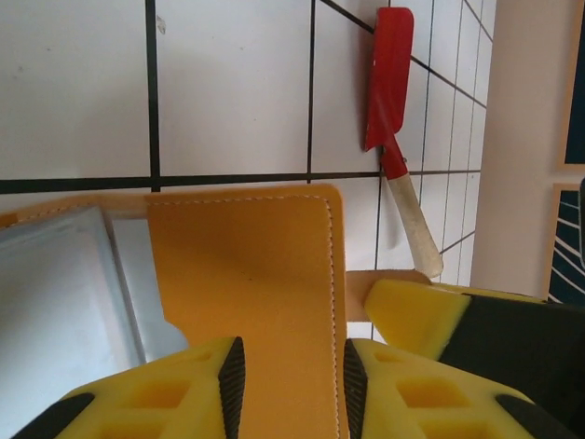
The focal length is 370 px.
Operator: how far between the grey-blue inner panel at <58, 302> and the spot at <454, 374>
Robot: 113 millimetres
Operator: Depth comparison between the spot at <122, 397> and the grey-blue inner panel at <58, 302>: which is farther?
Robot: the grey-blue inner panel at <58, 302>
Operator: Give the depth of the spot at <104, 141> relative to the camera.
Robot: 119 millimetres
